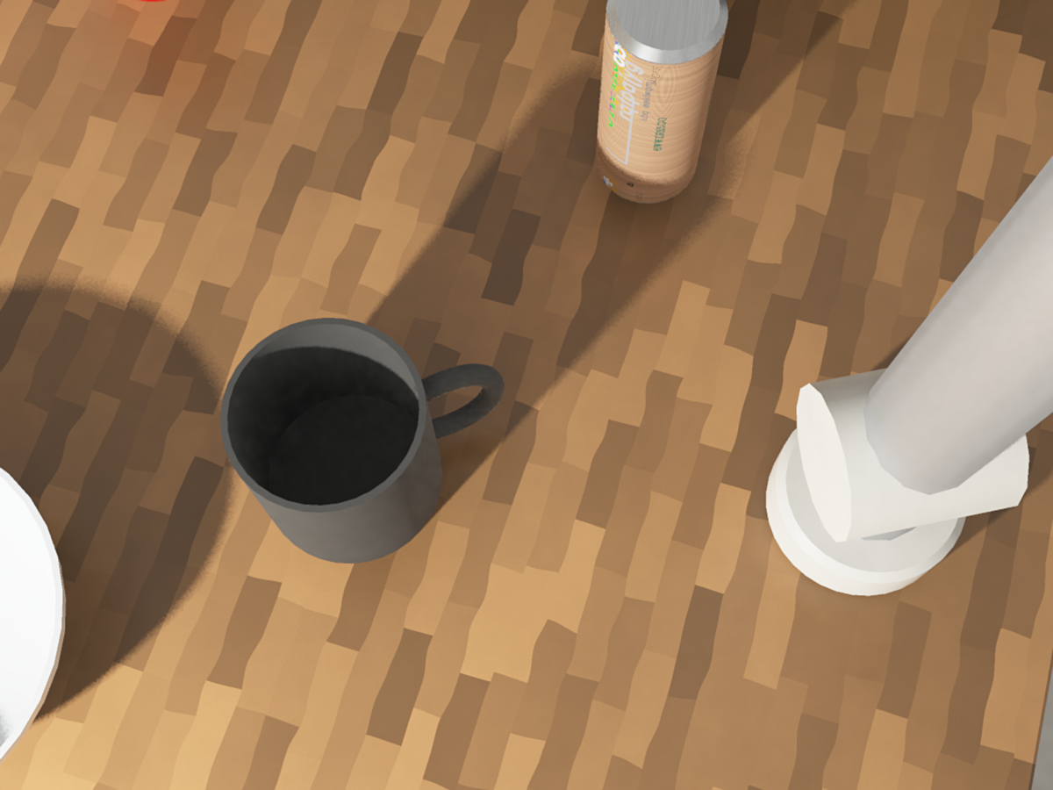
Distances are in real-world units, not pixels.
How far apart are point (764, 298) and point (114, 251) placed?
335mm

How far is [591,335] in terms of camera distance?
2.205 ft

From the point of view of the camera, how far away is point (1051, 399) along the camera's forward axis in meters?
0.409

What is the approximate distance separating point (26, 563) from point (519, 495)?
0.755 feet

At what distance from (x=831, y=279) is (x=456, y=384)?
21.9 cm

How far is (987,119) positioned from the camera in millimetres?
712

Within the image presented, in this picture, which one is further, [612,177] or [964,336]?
[612,177]

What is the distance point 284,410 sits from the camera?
0.636 metres

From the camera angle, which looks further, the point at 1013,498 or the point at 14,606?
the point at 14,606

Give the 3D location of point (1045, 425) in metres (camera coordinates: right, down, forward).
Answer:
(0.254, 0.015, 0.653)

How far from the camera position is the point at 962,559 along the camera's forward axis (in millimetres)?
631

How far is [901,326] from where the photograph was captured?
2.204 ft

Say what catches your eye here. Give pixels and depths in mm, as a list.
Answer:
- mug (344, 435): 651 mm

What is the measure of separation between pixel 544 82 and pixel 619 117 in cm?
10.8

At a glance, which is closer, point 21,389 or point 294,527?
point 294,527

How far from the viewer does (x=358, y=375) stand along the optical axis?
631 mm

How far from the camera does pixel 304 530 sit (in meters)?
0.580

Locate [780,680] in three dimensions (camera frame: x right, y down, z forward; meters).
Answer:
(0.116, 0.131, 0.613)
